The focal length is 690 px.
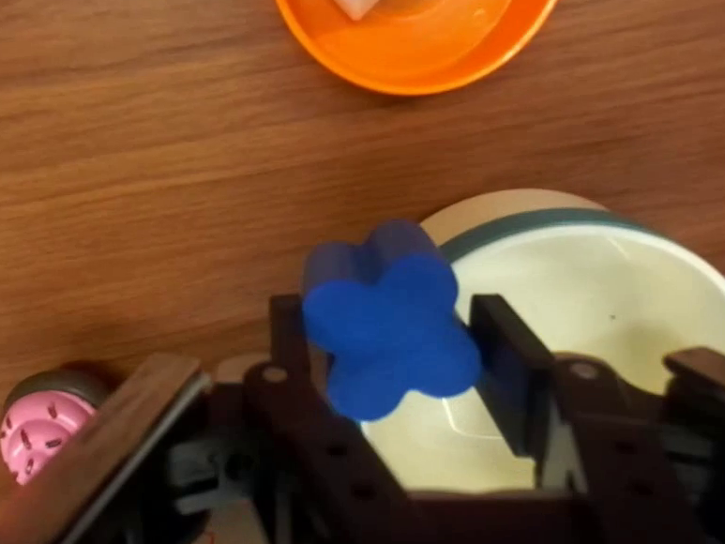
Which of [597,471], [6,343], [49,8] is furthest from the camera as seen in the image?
[6,343]

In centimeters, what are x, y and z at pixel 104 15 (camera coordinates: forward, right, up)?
(22.7, -8.9, 8.9)

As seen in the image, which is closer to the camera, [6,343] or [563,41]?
[563,41]

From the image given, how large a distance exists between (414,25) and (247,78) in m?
0.060

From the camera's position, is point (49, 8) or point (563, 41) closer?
point (49, 8)

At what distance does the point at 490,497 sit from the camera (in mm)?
100

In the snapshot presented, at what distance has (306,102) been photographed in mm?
245

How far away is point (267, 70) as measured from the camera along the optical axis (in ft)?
0.786

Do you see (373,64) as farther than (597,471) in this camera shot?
Yes

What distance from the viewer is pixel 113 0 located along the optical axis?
0.741 ft

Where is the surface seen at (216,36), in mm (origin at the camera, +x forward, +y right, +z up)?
(233, -51, 82)

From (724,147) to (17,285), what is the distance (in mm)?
271

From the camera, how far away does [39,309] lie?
10.45 inches

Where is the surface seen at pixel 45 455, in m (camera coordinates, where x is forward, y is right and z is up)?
(0.235, -0.113, -0.066)

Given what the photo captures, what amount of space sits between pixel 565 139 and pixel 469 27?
55mm

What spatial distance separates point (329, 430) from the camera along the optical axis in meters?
0.102

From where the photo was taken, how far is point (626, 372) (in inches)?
10.60

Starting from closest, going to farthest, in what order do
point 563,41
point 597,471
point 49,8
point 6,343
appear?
point 597,471
point 49,8
point 563,41
point 6,343

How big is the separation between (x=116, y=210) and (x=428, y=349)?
0.490 ft

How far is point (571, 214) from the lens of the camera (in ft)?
0.715

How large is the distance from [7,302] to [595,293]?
0.228 m

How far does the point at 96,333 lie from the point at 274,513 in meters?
0.187

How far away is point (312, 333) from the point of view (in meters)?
0.157
